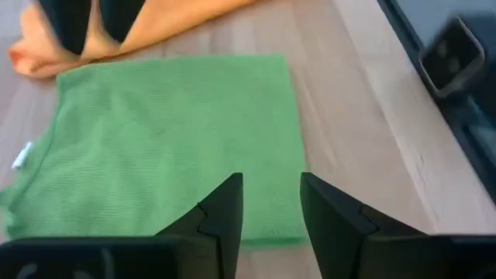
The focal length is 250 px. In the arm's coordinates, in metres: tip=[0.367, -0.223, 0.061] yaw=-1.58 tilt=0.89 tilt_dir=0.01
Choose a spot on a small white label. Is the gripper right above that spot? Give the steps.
Small white label: pixel (18, 163)
Spot straight below the gripper: (268, 223)
Error right in the picture ≈ -0.197 m
Error up in the picture ≈ 0.048 m
Picture right, in the arm's axes = (cos(yaw), sin(yaw)) = (cos(-1.58), sin(-1.58)) = (-0.009, -1.000)
Picture up, in the arm's axes = (-sin(yaw), cos(yaw)) = (1.000, -0.009)
Move = error right * picture right + error up * picture up = -0.197 * (-0.009, -1.000) + 0.048 * (1.000, -0.009) = (0.050, 0.197) m
Target = tip + move = (0.367, -0.223) + (0.050, 0.197) = (0.417, -0.026) m
Distance to move = sqrt(0.050^2 + 0.197^2) = 0.203 m
Lined up (within 0.02 m)? 0.203 >= 0.02, so no
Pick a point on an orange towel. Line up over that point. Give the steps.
Orange towel: pixel (40, 59)
Spot straight below the gripper: (268, 223)
Error right in the picture ≈ -0.209 m
Error up in the picture ≈ 0.150 m
Picture right, in the arm's axes = (cos(yaw), sin(yaw)) = (cos(-1.58), sin(-1.58)) = (-0.009, -1.000)
Picture up, in the arm's axes = (-sin(yaw), cos(yaw)) = (1.000, -0.009)
Move = error right * picture right + error up * picture up = -0.209 * (-0.009, -1.000) + 0.150 * (1.000, -0.009) = (0.152, 0.208) m
Target = tip + move = (0.367, -0.223) + (0.152, 0.208) = (0.519, -0.015) m
Distance to move = sqrt(0.152^2 + 0.208^2) = 0.258 m
Lined up before moving (within 0.02 m)? 0.258 >= 0.02, so no
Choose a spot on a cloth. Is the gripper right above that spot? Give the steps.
Cloth: pixel (166, 124)
Spot straight below the gripper: (268, 223)
Error right in the picture ≈ -0.082 m
Error up in the picture ≈ 0.081 m
Picture right, in the arm's axes = (cos(yaw), sin(yaw)) = (cos(-1.58), sin(-1.58)) = (-0.009, -1.000)
Picture up, in the arm's axes = (-sin(yaw), cos(yaw)) = (1.000, -0.009)
Move = error right * picture right + error up * picture up = -0.082 * (-0.009, -1.000) + 0.081 * (1.000, -0.009) = (0.082, 0.081) m
Target = tip + move = (0.367, -0.223) + (0.082, 0.081) = (0.449, -0.142) m
Distance to move = sqrt(0.082^2 + 0.081^2) = 0.115 m
Lined up (within 0.02 m)? 0.115 >= 0.02, so no
